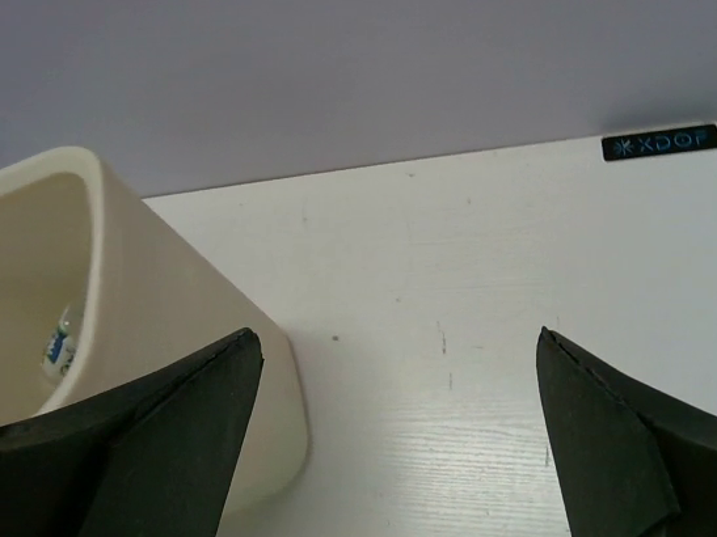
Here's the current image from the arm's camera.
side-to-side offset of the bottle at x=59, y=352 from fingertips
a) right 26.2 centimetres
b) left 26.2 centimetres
b
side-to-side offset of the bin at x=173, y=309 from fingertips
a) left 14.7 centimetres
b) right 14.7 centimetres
a
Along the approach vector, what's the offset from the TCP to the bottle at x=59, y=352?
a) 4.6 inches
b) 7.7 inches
a
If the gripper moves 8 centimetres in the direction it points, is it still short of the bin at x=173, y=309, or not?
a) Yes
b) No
a
